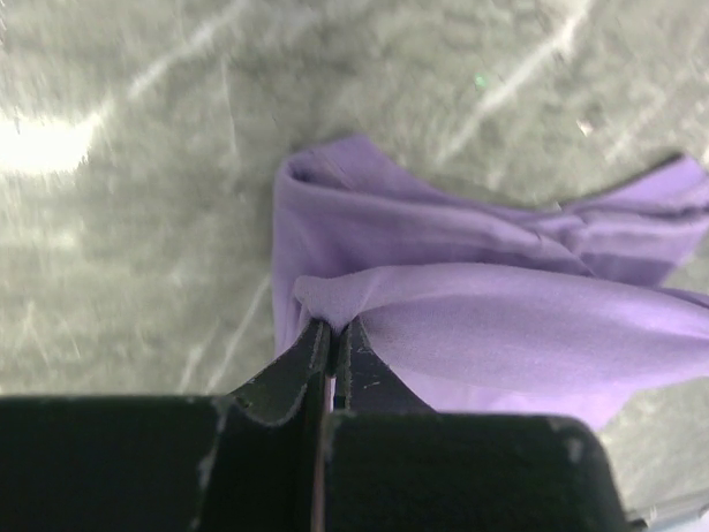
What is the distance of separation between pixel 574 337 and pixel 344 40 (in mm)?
141

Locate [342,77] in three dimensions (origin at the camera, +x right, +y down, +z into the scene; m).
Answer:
(-0.004, -0.061, 0.145)

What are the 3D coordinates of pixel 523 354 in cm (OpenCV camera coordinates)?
(6.6, 3.4, 17.4)

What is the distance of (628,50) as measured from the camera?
178mm

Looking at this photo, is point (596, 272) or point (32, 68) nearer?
point (32, 68)

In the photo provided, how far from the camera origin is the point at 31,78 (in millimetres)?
117

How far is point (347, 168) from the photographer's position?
160 mm

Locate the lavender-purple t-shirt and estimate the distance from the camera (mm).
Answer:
(510, 324), 169 mm

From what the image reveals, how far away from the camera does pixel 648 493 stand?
1.755ft

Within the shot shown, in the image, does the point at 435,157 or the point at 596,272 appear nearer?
the point at 435,157

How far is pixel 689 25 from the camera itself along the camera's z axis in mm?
182

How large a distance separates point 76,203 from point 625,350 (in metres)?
0.21

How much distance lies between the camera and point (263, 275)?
0.17 metres

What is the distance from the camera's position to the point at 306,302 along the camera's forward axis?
0.14 meters

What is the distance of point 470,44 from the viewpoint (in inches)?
6.06

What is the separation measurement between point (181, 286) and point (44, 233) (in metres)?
0.04

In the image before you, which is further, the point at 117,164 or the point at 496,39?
the point at 496,39

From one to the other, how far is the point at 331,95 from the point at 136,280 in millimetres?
92
